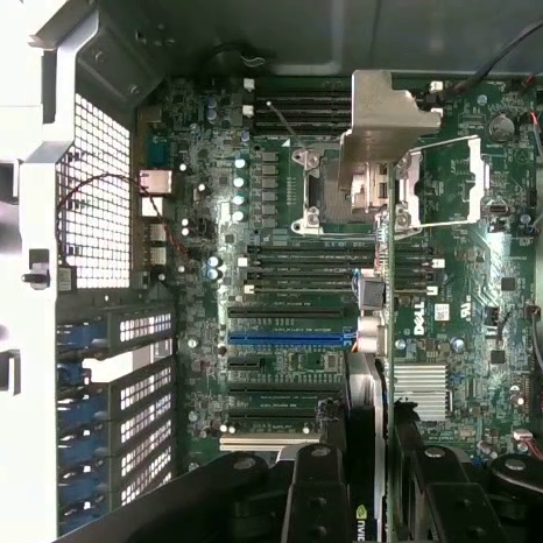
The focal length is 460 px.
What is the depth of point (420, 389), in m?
0.36
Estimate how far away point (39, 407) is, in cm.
21.5
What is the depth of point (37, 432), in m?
0.21
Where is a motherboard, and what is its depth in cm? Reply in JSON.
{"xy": [274, 276], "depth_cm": 36.1}
